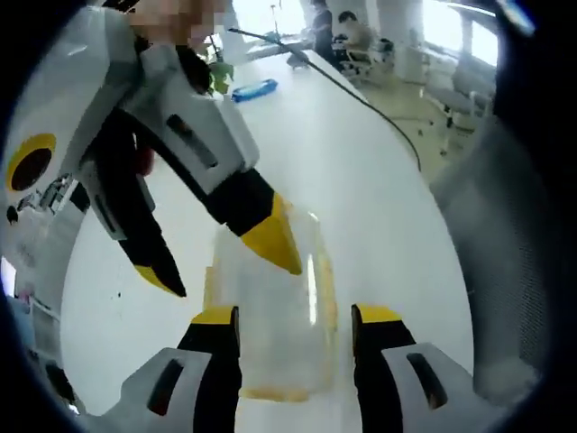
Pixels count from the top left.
Q1. The spot at (219, 160) or the spot at (272, 52), farther from camera? Format: JSON
A1. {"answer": "spot at (272, 52)"}

Q2. Find the distance between the spot at (389, 96) and the spot at (386, 284). [millimetres] Format: JSON
A2. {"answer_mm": 2743}

Q3. Less than 1000 millimetres from the camera: is that where the spot at (389, 96) is? Format: JSON
A3. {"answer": false}

Q4. From this vantage point, how far off is the spot at (341, 68)? [millimetres] Format: JSON
A4. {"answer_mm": 2128}

Q5. Checking: how far is the spot at (289, 188) from my camera right now? [millimetres] Format: JSON
A5. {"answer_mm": 312}

Q6. Would you say the spot at (386, 284) is behind the spot at (225, 253), depth-wise, from the camera's view? Format: JSON
A6. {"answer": false}

Q7. What's the length of the vector from the spot at (219, 160) to the spot at (341, 68)? [millimetres] Format: JSON
A7. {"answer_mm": 3080}

